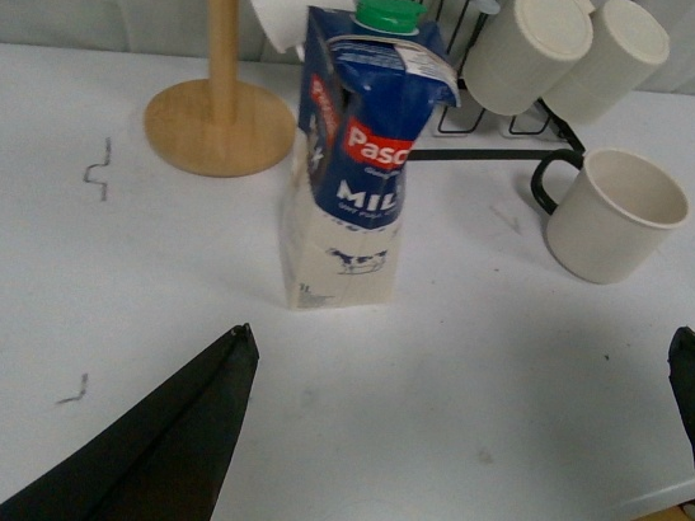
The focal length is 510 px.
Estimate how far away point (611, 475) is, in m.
0.330
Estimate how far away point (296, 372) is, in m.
0.322
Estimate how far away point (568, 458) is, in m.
0.331
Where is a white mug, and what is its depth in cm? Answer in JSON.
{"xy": [540, 34], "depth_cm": 39.4}
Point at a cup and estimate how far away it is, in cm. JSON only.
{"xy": [602, 231], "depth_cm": 39.2}
